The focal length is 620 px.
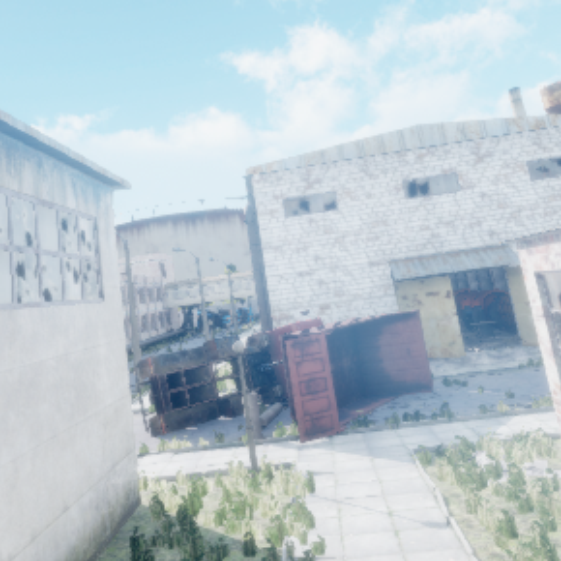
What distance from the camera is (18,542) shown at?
10.1 meters

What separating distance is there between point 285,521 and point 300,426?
6591 mm

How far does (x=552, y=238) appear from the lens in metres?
12.6

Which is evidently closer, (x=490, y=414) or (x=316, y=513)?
(x=316, y=513)

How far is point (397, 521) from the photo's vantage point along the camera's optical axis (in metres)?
13.3

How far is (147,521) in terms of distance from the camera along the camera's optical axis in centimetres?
1503

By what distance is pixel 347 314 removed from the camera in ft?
109

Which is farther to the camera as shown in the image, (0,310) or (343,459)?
(343,459)

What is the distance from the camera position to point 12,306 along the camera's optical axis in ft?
34.3

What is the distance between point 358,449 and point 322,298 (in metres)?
15.0

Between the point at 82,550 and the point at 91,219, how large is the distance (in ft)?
22.6

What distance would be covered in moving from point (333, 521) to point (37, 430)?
6.25 metres

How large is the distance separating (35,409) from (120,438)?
461 cm

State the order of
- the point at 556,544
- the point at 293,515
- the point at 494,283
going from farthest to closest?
the point at 494,283, the point at 293,515, the point at 556,544

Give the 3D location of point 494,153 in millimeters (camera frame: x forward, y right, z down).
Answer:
(33001, 11169, -6871)

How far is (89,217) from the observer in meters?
14.7

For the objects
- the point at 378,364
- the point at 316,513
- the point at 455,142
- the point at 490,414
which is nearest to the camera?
the point at 316,513

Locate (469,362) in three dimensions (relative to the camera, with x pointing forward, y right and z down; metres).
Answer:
(31.72, 8.83, 3.56)

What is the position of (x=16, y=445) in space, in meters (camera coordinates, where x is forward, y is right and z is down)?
(10.18, -4.23, 2.54)

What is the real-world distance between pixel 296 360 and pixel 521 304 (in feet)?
55.2

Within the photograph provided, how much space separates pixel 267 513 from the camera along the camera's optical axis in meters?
14.3

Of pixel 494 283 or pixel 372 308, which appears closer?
pixel 372 308

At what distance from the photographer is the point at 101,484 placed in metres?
13.8
